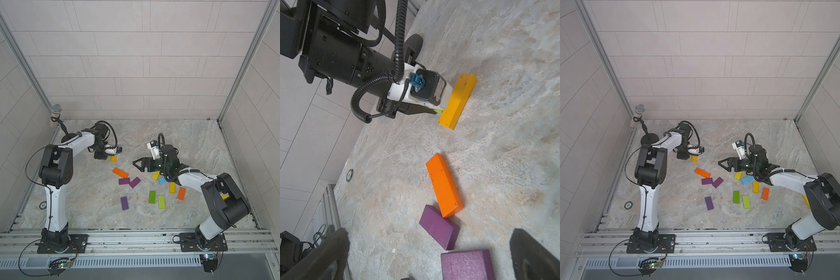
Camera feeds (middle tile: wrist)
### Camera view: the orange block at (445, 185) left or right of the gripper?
Right, I think.

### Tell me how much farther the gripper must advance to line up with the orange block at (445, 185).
Looks like 5.1 in.

